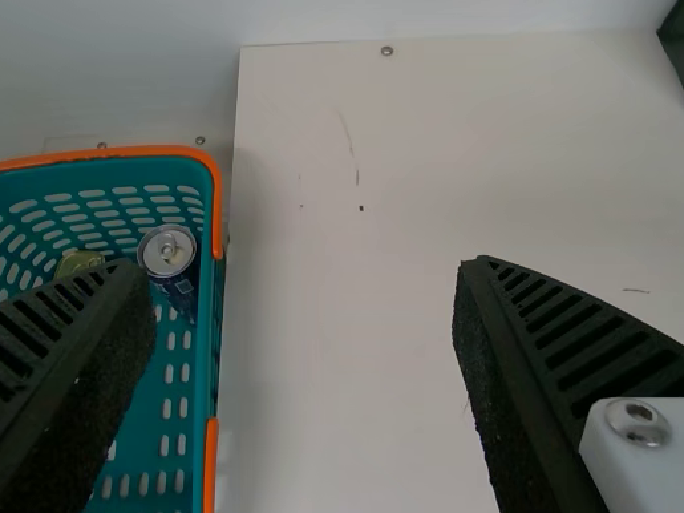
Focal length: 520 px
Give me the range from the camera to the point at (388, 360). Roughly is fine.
It's roughly 17in from the lens.
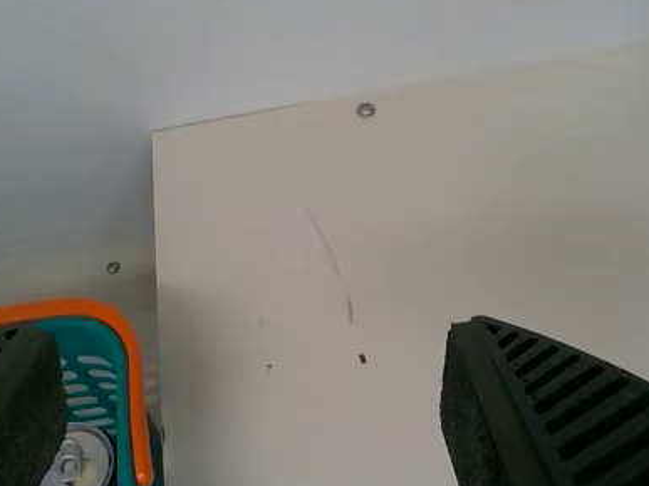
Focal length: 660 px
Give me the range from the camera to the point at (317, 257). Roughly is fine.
It's roughly 18in from the lens.
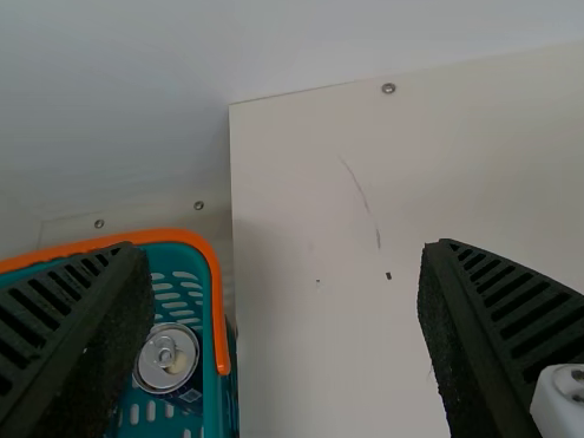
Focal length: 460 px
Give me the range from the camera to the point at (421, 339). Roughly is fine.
It's roughly 13in from the lens.
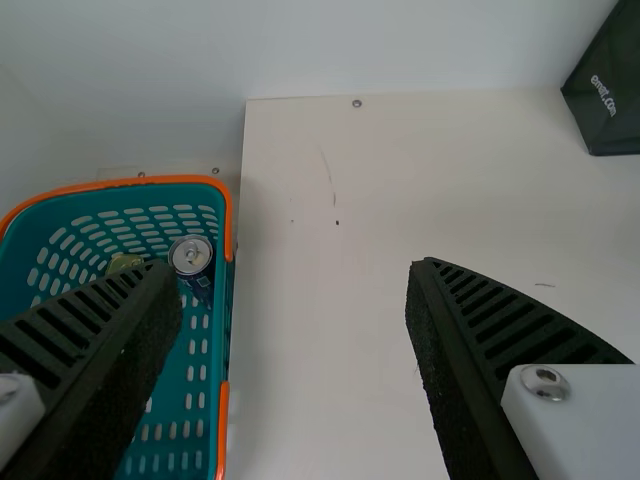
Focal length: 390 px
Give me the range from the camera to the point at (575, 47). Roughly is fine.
It's roughly 21in from the lens.
